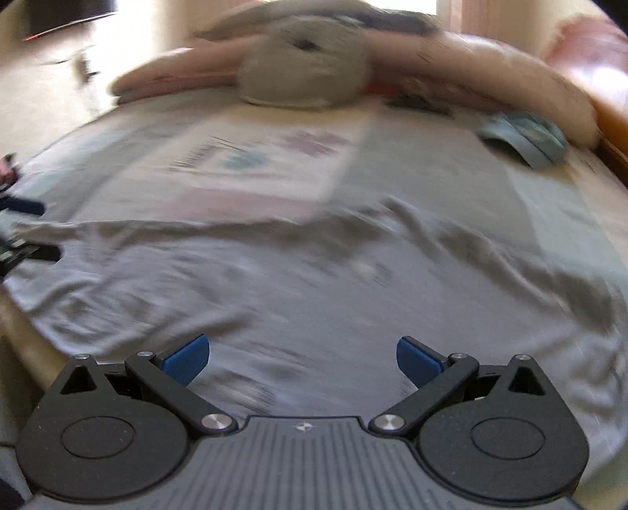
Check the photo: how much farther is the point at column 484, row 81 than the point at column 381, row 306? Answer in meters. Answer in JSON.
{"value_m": 0.344}

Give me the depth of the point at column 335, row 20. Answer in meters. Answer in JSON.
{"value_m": 0.541}

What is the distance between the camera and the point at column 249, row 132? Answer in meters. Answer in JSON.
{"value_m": 0.454}

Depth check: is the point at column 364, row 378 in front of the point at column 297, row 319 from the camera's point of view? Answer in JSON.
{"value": true}

